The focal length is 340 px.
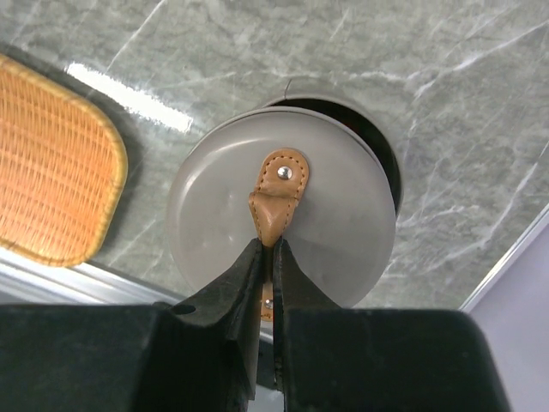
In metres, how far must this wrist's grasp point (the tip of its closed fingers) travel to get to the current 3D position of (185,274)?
0.045

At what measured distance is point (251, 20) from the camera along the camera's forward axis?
291 millimetres

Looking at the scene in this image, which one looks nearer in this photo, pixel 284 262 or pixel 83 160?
pixel 284 262

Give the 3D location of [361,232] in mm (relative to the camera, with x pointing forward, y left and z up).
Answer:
(146, -35, -12)

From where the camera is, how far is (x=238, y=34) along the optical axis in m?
0.296

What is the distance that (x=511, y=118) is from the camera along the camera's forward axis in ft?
1.028

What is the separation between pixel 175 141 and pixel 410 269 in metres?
0.292

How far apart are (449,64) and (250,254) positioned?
0.279 meters

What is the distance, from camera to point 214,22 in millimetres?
293

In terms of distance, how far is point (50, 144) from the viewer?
334 mm

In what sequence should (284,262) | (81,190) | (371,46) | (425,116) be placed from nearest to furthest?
(284,262)
(371,46)
(425,116)
(81,190)

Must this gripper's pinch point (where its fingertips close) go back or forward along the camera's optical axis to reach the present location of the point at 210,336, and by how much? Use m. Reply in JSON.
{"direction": "back", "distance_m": 0.105}

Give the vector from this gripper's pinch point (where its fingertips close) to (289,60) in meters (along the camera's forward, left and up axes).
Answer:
(0.153, -0.013, 0.148)

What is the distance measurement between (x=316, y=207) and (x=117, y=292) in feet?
1.200

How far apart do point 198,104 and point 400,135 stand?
0.642ft

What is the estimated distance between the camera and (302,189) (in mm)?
136

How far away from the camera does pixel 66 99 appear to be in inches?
11.79

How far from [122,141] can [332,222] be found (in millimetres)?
276

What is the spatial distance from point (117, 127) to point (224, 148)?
24.6 centimetres

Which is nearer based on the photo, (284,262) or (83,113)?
(284,262)

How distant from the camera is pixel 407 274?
387 mm

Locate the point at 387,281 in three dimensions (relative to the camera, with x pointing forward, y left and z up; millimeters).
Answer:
(392, -124, -90)

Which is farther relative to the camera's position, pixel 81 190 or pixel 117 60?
pixel 81 190

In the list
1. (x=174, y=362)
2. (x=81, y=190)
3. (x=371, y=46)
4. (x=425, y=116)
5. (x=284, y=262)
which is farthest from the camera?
(x=81, y=190)

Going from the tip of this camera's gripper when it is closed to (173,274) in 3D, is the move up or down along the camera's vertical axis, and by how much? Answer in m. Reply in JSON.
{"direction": "down", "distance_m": 0.065}

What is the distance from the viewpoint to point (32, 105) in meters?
0.314

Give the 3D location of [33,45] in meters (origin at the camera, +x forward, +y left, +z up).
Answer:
(0.307, 0.227, 0.145)
